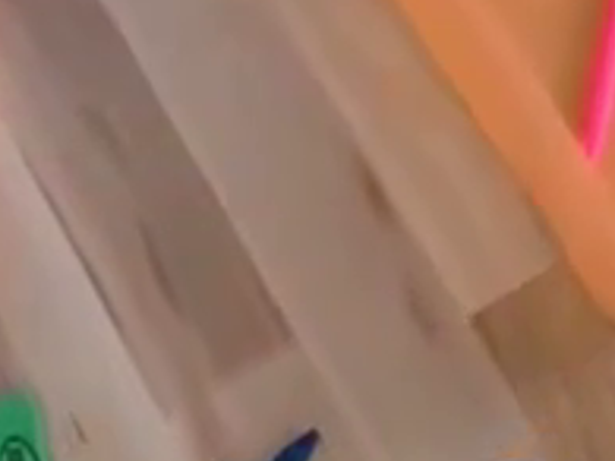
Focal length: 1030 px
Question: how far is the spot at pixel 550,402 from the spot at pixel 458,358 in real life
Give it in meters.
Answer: 0.028 meters

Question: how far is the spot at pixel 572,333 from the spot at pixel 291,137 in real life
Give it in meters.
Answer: 0.100 meters

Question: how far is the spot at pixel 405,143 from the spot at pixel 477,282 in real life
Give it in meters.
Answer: 0.047 meters

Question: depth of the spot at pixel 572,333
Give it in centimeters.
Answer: 29.0 centimeters

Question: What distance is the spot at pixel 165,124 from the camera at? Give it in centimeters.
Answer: 31.0 centimeters

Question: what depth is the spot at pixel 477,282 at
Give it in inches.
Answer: 11.6 inches

